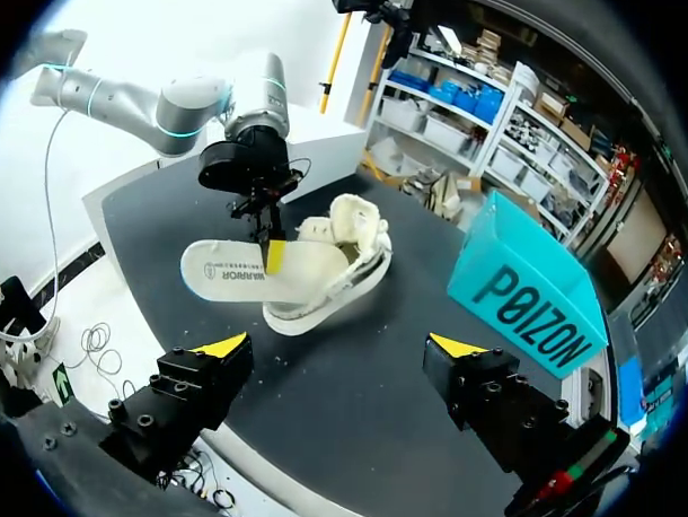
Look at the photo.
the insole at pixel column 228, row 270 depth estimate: 22 centimetres.
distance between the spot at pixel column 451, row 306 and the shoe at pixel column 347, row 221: 26 centimetres.
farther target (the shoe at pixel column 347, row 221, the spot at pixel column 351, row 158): The spot at pixel column 351, row 158.
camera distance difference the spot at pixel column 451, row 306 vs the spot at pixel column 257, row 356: 14 centimetres.
